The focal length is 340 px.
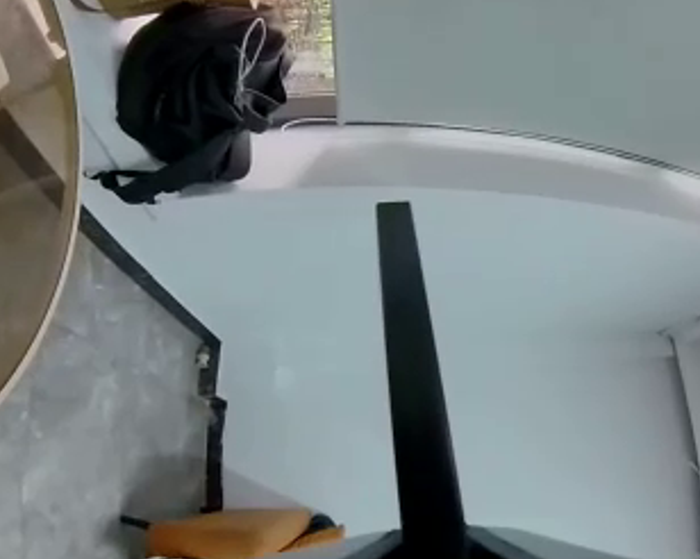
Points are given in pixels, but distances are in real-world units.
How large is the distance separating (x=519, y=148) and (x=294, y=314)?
103.6 cm

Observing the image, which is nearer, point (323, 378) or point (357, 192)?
point (357, 192)

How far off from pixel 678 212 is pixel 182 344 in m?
1.946

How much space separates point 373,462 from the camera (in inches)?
54.64

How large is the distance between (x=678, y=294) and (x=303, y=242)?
158.0 centimetres

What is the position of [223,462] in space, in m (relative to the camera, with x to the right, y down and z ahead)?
(-0.630, 0.815, 1.469)

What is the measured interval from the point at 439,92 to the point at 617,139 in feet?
1.798

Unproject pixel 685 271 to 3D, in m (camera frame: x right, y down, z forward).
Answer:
(1.286, -0.116, 0.970)

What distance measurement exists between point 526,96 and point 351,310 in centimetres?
96.5

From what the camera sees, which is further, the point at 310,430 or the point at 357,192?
the point at 310,430

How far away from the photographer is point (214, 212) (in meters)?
0.925

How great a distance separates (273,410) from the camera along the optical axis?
156.1 centimetres

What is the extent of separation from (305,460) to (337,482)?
0.590ft

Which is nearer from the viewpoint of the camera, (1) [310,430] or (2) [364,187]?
(2) [364,187]

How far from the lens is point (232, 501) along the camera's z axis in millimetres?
1379

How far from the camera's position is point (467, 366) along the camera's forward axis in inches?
61.21

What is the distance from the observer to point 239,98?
0.658 meters

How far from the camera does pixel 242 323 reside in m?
1.551

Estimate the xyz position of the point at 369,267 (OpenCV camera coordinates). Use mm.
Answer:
(61, -42, 1139)

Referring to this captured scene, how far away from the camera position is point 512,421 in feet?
4.575

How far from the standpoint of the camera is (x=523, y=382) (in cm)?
148.5
